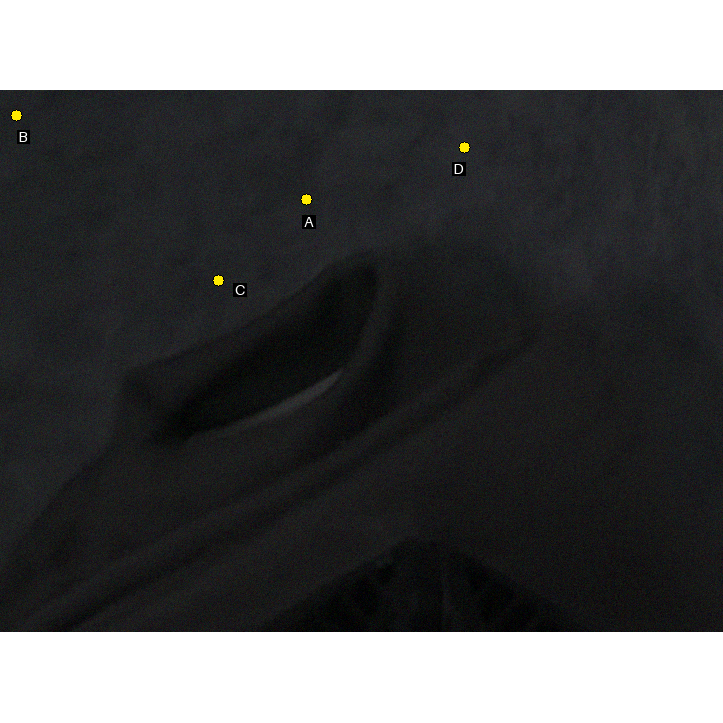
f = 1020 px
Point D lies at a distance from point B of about 70 millimetres.
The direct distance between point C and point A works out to 20 millimetres.
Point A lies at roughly 170 millimetres from the camera.
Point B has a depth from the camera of 171 millimetres.
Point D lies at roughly 168 millimetres from the camera.
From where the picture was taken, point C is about 173 millimetres away.
